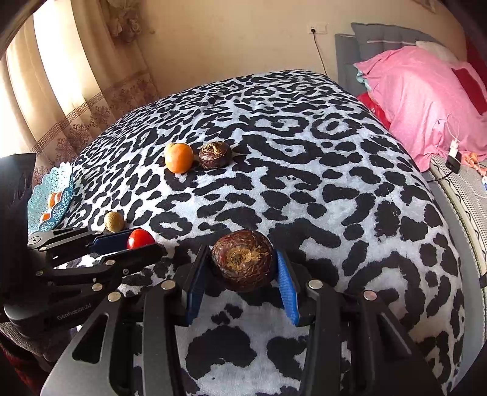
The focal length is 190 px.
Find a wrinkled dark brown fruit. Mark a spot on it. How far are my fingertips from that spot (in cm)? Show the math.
Where the fingertips would meet: at (243, 252), depth ≈ 12.9 cm
Wrinkled dark brown fruit: at (244, 259), depth ≈ 10.5 cm
Ahead = object depth - fingertip depth = 10.5 - 12.9 = -2.4 cm
Right of the fingertips ≈ 0.0 cm
Down from the fingertips ≈ -0.3 cm
Total distance = sqrt(ahead^2 + right^2 + down^2) = sqrt((-2.4)^2 + 0.0^2 + (-0.3)^2) = 2.4 cm
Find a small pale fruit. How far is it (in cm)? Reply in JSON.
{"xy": [114, 221], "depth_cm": 18.8}
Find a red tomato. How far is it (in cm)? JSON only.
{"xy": [139, 238], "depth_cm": 14.5}
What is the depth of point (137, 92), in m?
1.213
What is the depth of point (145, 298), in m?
0.064
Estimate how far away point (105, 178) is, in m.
0.291
